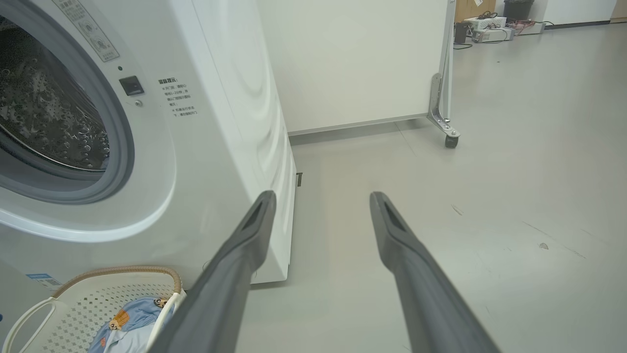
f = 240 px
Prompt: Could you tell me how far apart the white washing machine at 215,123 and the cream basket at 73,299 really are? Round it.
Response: 51 centimeters

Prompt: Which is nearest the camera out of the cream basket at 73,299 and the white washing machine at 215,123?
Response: The white washing machine

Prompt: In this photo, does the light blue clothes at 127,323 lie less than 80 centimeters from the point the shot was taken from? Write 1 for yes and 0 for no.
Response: 1

